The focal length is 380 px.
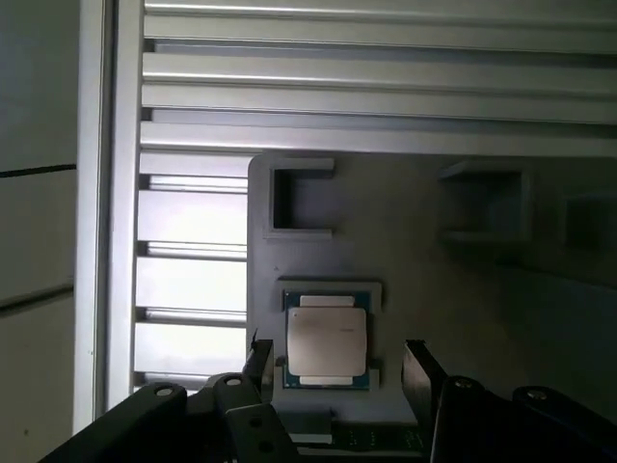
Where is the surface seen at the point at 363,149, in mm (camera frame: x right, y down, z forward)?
(31, -50, 220)

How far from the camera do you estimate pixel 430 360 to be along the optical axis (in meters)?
0.130

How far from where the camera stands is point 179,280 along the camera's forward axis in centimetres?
22.6

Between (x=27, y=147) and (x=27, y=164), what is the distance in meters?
0.049

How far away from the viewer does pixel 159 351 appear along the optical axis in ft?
0.750

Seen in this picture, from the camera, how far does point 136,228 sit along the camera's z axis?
22.7cm

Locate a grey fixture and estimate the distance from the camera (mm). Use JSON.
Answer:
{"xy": [415, 261], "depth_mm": 216}

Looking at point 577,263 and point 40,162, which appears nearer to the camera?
point 577,263

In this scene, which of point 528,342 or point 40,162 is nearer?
point 528,342

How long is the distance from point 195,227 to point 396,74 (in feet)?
0.482

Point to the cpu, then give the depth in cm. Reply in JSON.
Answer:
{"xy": [328, 341], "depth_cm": 20.4}

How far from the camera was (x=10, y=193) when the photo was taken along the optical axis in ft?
3.522

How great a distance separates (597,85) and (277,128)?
18.5 centimetres

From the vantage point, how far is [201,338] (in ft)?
0.747

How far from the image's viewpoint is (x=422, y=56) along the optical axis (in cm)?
21.8

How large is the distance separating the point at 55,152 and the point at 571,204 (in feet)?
4.088

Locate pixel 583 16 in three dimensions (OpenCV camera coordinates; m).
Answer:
(0.156, -0.125, 0.215)

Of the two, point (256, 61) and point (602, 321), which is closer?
point (602, 321)

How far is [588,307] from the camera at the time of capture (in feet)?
0.470
